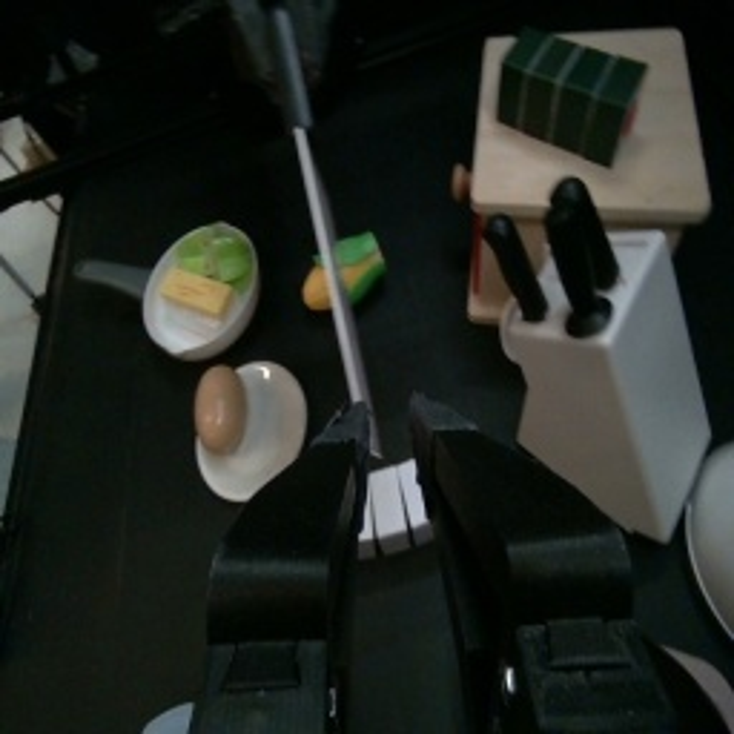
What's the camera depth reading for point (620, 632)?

~7.0 cm

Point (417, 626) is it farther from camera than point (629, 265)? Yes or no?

Yes

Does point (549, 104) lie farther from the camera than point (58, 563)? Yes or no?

No

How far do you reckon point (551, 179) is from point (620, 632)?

~27.7 cm

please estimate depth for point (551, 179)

~30.0 cm

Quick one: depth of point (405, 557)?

~32.6 cm

